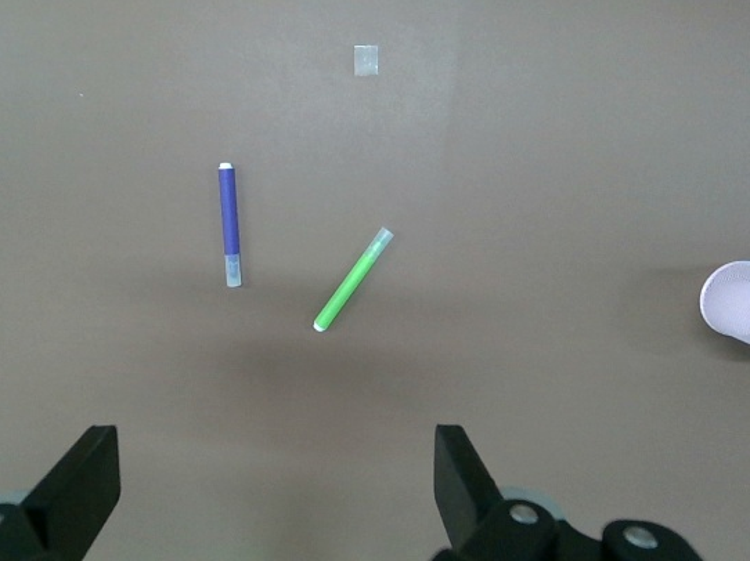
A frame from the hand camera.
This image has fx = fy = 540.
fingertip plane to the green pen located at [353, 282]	401 mm
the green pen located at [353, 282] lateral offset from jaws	right: 54 mm
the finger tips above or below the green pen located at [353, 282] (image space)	below
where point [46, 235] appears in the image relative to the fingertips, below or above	above
